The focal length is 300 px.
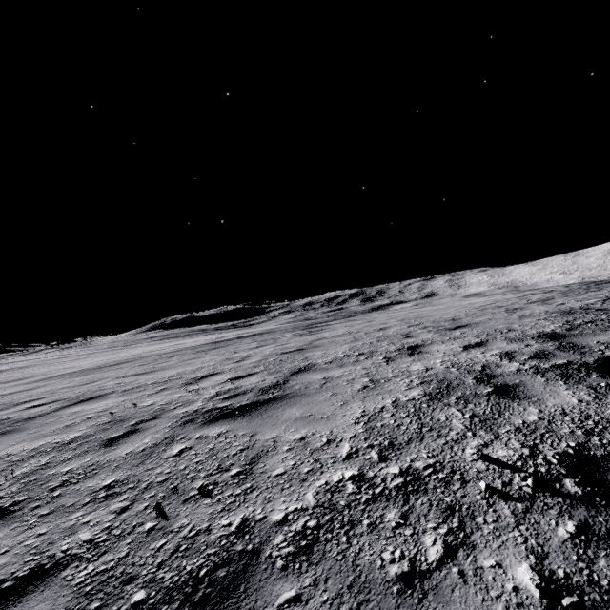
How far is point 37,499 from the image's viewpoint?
241cm

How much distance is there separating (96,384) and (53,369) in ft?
40.2

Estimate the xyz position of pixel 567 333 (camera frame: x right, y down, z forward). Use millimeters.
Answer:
(4268, 457, 4957)

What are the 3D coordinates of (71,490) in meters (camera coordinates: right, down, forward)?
(-1.89, 1.50, 2.47)

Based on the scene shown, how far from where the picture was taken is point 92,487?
2.46 meters

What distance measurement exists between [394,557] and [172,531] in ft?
4.18

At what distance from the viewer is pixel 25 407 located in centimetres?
607

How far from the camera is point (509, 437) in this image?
2209 mm

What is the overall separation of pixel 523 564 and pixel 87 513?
8.55 ft

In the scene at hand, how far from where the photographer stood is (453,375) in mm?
3723

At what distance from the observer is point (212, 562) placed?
154 cm

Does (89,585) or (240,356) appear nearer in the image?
(89,585)

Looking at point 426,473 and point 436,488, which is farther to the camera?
point 426,473

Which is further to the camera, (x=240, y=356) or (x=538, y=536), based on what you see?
(x=240, y=356)

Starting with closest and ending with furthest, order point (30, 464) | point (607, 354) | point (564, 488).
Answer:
point (564, 488)
point (30, 464)
point (607, 354)

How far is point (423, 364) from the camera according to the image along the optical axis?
443 centimetres

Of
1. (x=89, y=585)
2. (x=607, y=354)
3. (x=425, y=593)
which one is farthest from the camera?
(x=607, y=354)

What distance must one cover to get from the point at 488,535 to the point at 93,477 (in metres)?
2.97

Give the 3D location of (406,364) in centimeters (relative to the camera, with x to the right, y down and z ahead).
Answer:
(153, 90, 459)

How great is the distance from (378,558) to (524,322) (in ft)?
22.3

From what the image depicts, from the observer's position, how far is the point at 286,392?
4.14m

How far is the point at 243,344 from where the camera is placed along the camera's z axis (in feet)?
40.4

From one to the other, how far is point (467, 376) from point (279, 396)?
7.56 feet
